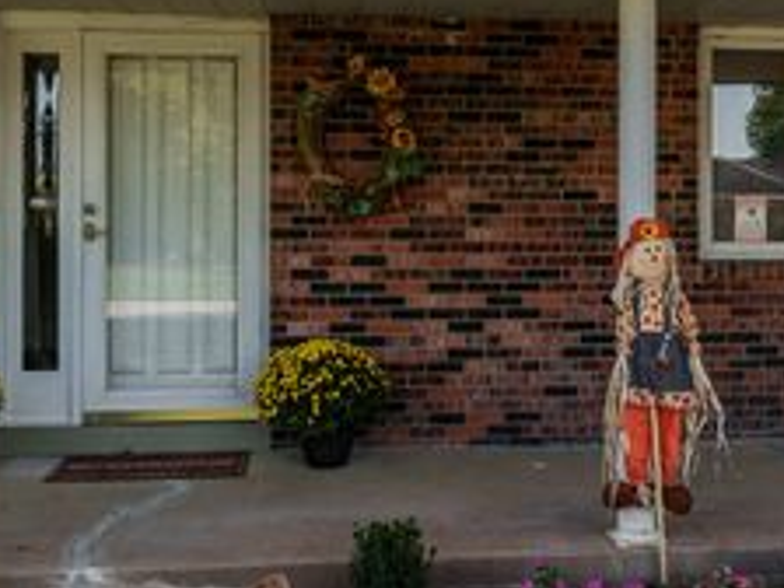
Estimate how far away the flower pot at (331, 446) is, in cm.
572.3
